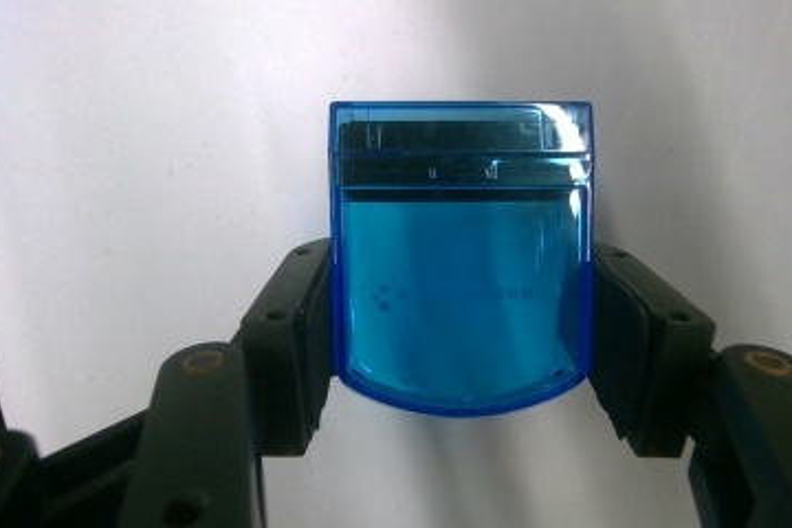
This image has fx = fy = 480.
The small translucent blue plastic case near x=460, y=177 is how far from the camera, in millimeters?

about 87 millimetres

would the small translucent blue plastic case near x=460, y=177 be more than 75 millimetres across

no

